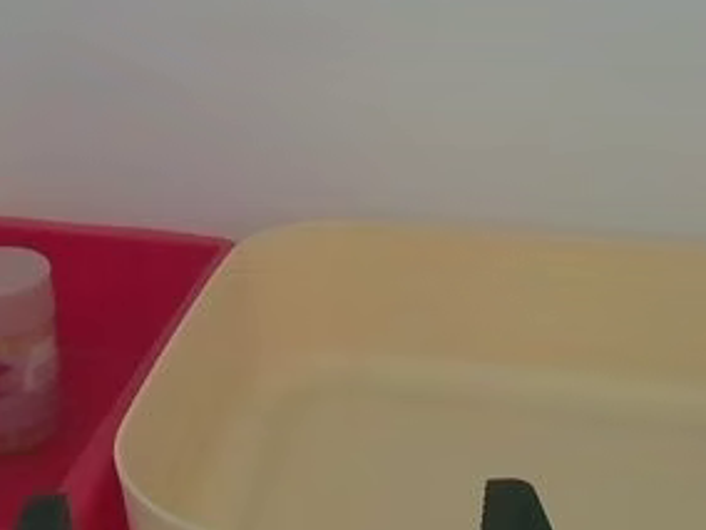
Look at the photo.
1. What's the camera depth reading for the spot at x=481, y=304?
About 47.2 cm
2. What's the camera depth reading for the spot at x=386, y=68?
About 46.7 cm
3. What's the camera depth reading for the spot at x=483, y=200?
About 49.1 cm
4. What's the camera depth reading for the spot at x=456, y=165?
About 48.5 cm
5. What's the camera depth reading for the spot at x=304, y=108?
About 48.6 cm
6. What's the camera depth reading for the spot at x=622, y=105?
About 45.5 cm
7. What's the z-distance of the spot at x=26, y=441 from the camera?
About 41.1 cm
